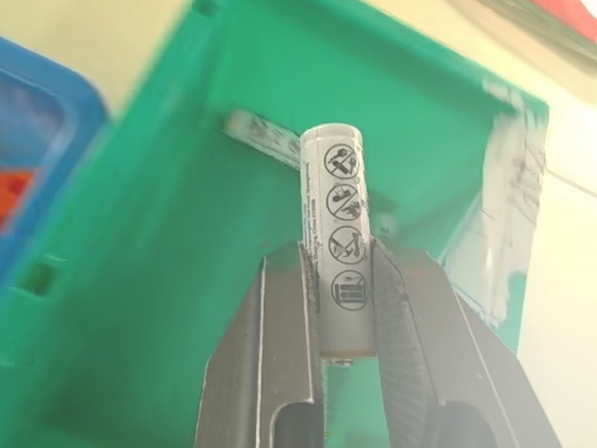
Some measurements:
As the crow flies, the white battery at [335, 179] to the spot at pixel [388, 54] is 87 mm.
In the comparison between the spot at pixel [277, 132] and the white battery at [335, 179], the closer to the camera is the white battery at [335, 179].
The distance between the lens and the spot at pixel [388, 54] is 167 mm.
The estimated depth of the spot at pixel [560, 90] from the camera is 332 mm.
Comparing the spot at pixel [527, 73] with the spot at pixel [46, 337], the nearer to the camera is the spot at pixel [46, 337].
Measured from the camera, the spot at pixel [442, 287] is 73 mm away.
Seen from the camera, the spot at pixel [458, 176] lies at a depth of 194 mm.
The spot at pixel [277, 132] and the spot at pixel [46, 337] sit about 140 mm from each other.
